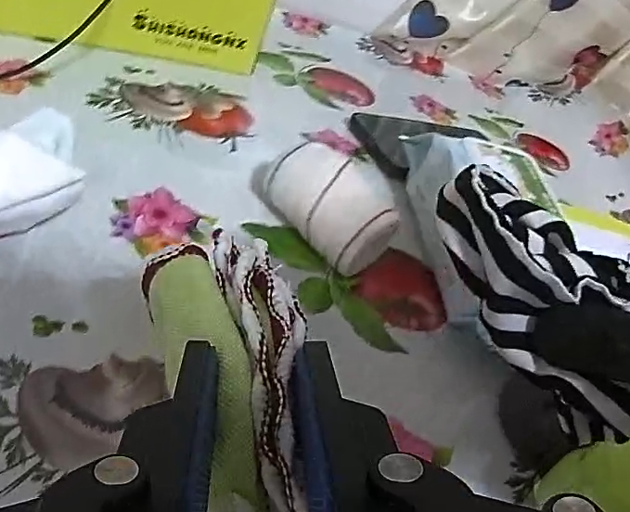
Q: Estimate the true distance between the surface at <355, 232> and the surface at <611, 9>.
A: around 516 mm
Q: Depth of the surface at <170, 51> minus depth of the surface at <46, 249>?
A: around 176 mm
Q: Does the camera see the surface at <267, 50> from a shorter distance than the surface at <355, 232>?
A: nope
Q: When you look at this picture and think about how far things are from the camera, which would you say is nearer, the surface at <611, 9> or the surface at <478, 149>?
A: the surface at <478, 149>
